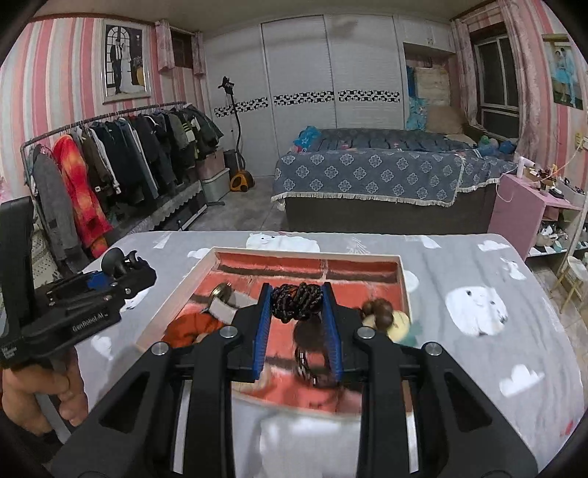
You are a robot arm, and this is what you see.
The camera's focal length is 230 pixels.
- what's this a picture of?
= a black gripper with blue parts reaching over a red-lined box of assorted items on a table in a bedroom.
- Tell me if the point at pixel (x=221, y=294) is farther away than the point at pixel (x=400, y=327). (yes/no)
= yes
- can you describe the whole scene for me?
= it's a bedroom with pink striped walls, a bed with a patterned blue cover at the back and a rack full of clothes on the left. in front is a table with a grey and white spotted cloth, holding a wooden box with a red lining and a mix of items inside. black gripper parts reach in from the bottom, and a hand holds a black device on the left.
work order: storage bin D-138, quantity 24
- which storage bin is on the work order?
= the work order lists storage bin D-138.
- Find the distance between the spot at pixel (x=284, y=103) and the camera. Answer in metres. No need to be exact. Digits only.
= 2.9
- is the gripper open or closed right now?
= looks closed, or nearly so
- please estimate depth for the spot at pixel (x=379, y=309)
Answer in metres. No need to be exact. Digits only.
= 0.2
